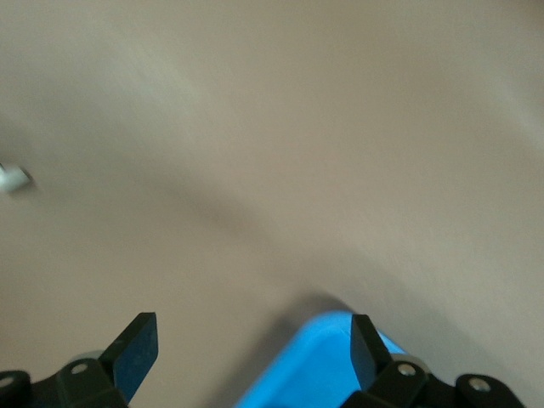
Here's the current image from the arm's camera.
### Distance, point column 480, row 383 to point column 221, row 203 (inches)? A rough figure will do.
~9 in.

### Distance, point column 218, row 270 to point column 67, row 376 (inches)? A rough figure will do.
~7 in.

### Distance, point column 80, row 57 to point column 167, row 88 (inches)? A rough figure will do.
~3 in.

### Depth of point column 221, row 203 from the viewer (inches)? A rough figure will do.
~11 in.

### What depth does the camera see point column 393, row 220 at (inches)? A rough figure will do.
~11 in.

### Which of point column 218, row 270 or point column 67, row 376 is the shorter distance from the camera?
Point column 67, row 376.

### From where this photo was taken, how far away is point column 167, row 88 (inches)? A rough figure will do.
~11 in.

